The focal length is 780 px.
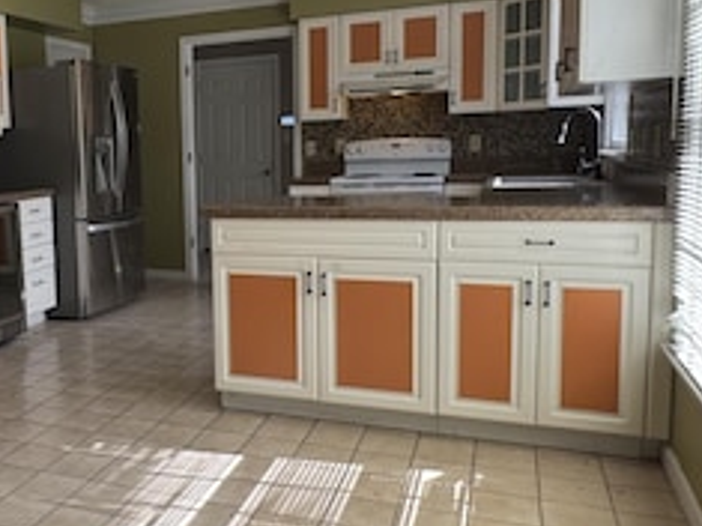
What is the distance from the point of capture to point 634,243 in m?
3.07

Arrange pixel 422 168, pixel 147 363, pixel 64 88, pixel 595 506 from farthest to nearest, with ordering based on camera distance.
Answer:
pixel 422 168 → pixel 64 88 → pixel 147 363 → pixel 595 506

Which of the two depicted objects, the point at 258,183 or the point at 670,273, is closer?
the point at 670,273

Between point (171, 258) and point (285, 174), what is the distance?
1245 millimetres

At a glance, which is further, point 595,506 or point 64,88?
point 64,88

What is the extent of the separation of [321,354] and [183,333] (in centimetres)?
180

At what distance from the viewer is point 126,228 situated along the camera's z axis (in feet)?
18.6

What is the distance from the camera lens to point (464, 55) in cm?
573

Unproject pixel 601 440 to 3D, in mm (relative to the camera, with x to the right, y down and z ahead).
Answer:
(852, 647, 3279)

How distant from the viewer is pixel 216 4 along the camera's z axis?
20.5 ft

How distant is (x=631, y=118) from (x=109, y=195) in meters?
3.22

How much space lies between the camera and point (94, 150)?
5.15 metres

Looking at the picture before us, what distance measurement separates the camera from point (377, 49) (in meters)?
5.78

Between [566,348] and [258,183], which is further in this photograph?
[258,183]

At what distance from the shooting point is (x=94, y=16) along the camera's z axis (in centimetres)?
635

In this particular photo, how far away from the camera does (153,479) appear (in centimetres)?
275

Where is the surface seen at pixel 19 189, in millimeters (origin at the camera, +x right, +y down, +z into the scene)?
(-2337, -518, 5115)

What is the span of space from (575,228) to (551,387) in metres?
0.60

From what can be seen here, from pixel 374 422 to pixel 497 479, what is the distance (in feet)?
1.99

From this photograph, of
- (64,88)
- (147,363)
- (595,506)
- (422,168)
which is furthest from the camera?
(422,168)

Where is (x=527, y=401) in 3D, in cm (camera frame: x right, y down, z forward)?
(60, 51, 324)

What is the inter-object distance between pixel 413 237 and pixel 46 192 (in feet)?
9.29

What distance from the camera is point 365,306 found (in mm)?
3297
